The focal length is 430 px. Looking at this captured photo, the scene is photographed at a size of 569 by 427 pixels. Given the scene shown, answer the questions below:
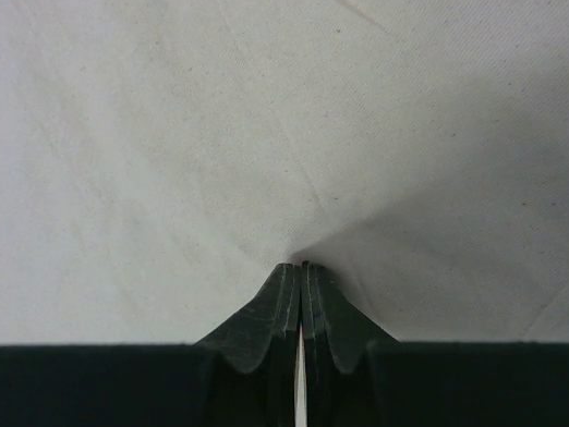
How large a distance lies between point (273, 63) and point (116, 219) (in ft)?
0.325

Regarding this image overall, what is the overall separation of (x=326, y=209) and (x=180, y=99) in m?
0.061

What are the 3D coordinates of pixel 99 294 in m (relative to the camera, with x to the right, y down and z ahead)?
(-0.087, 0.038, 0.205)

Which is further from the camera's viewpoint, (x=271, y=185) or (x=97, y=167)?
(x=97, y=167)

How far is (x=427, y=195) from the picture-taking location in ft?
0.406

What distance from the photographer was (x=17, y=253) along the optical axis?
0.737 feet

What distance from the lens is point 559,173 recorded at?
105 mm

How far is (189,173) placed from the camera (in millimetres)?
155

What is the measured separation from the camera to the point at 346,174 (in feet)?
0.429

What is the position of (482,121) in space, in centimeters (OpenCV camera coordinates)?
(4.9, -2.3, 10.4)

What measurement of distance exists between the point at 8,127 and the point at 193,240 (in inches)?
4.08

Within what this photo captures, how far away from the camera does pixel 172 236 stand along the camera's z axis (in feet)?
0.557

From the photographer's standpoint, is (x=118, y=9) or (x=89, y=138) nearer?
(x=118, y=9)

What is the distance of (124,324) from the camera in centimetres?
20.4

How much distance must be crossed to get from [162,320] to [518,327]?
14.0 centimetres

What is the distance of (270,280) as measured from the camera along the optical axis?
12.2cm

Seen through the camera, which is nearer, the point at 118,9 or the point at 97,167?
the point at 118,9

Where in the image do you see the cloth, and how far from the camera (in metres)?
(282, 119), 0.131 metres
